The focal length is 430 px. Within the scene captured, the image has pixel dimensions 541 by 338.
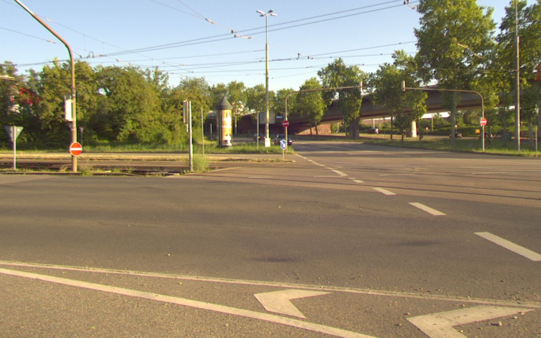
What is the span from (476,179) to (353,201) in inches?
278

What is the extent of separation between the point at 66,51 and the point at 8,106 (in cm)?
5071

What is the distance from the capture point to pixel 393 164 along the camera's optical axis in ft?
80.1

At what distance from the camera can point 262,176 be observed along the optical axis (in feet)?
56.8

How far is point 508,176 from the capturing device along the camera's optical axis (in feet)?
50.5

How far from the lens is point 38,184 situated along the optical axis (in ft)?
50.3

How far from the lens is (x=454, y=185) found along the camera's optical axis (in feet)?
41.7

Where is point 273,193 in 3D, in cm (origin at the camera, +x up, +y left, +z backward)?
(-63, -12, -1170)

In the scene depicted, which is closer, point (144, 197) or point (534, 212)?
point (534, 212)

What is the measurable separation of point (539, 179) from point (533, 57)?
1306 inches

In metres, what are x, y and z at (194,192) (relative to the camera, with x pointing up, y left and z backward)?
(-0.61, 2.09, -12.19)

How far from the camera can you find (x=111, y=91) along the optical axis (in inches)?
2312

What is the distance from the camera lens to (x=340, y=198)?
33.6 ft

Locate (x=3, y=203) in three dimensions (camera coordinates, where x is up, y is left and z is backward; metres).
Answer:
(-0.77, 6.36, -10.99)

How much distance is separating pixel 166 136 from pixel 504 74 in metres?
45.6

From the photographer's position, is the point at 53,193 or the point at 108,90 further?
the point at 108,90

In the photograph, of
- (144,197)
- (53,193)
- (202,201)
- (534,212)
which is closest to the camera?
(534,212)

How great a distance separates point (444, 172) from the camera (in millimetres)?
17959

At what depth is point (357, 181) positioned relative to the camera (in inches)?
579

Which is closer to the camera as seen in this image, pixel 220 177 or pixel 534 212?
pixel 534 212

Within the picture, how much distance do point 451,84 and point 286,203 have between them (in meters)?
39.6

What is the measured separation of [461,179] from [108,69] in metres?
53.9

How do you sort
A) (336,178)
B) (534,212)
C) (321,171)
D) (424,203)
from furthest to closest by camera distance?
(321,171), (336,178), (424,203), (534,212)
